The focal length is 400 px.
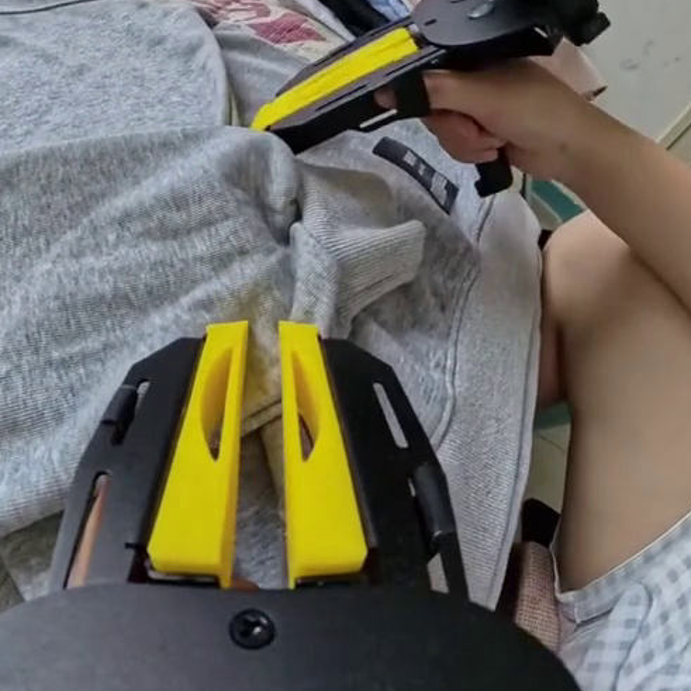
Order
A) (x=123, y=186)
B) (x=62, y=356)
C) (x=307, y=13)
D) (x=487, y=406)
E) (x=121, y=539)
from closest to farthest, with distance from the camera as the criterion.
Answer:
(x=121, y=539)
(x=62, y=356)
(x=123, y=186)
(x=487, y=406)
(x=307, y=13)

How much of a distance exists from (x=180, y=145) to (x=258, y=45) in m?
0.212

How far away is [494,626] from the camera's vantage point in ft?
0.172

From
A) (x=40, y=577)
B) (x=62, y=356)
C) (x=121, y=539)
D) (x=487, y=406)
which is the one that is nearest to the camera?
(x=121, y=539)

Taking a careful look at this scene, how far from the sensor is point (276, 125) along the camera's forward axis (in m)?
0.219

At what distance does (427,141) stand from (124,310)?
33.1 cm

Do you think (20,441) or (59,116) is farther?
(59,116)

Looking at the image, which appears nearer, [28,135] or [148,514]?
[148,514]

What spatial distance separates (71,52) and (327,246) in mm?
306

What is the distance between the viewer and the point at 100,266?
17.8cm

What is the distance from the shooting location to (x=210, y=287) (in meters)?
0.196

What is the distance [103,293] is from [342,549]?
0.572ft

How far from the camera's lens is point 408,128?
1.183 feet

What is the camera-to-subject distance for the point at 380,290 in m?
0.237

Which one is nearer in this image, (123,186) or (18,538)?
(18,538)

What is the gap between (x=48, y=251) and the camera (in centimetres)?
16.9

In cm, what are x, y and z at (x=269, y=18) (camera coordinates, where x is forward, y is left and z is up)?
(42.1, 8.2, 44.4)

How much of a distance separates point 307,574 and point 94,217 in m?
0.213

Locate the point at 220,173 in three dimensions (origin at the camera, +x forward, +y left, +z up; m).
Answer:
(0.212, 0.071, 0.102)

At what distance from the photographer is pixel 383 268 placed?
9.16 inches

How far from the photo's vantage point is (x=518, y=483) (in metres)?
0.259

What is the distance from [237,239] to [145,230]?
0.172ft

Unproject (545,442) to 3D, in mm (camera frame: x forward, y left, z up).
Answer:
(1058, -573, -274)
